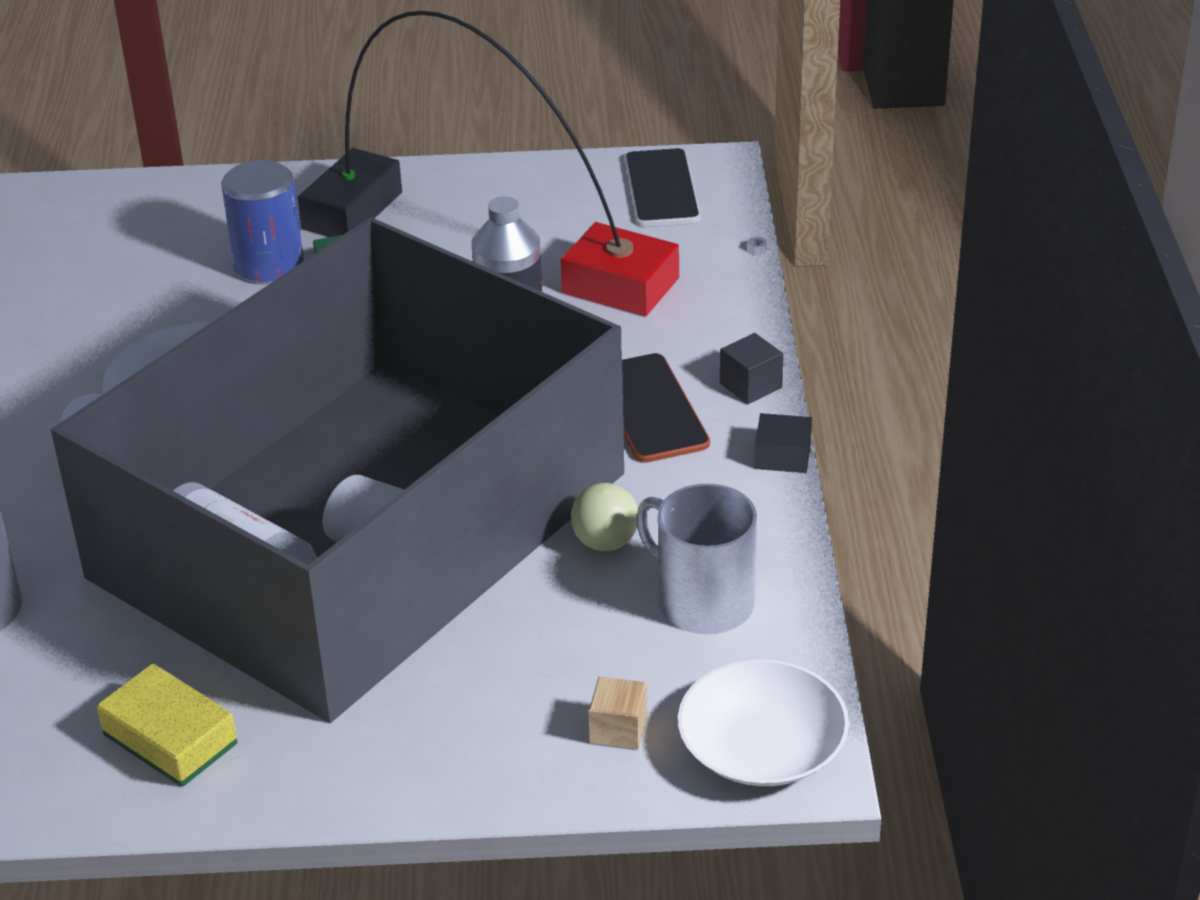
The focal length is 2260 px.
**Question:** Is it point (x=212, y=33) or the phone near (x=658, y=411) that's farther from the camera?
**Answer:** point (x=212, y=33)

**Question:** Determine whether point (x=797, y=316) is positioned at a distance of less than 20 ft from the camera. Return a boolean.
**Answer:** True

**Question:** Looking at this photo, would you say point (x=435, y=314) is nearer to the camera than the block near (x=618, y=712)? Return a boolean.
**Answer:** False

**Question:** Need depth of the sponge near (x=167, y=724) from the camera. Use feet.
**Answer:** 6.0

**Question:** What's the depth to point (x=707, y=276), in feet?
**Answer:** 7.7

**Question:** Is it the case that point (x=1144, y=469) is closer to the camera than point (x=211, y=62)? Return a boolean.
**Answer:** True

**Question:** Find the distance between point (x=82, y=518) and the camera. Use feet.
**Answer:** 6.4

